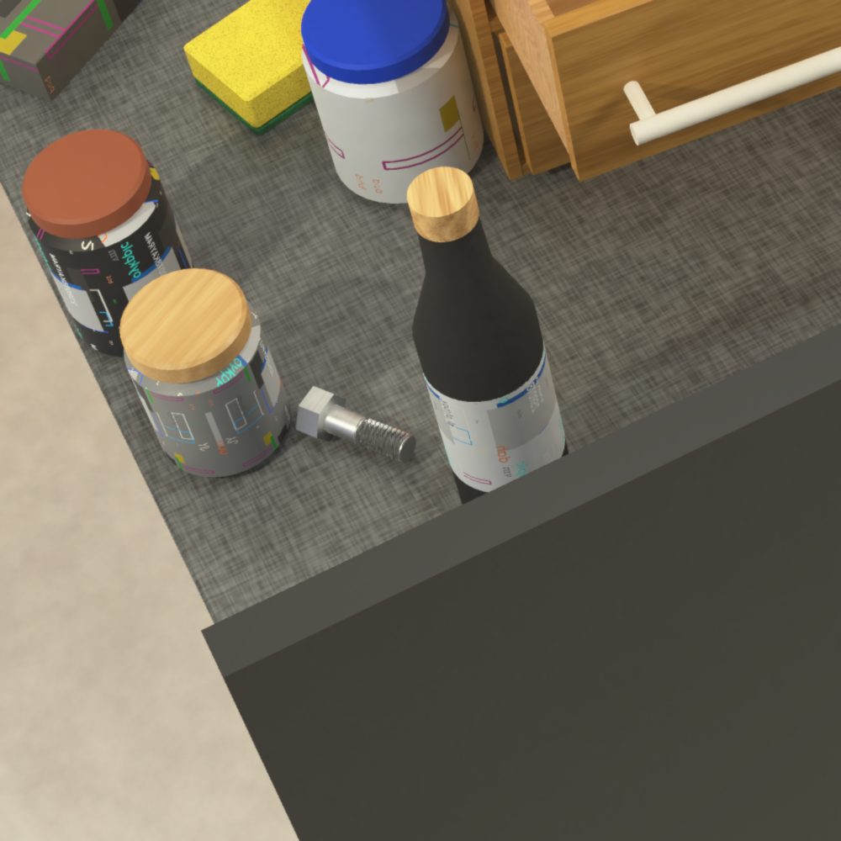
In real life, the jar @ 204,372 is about 0.1 m long.
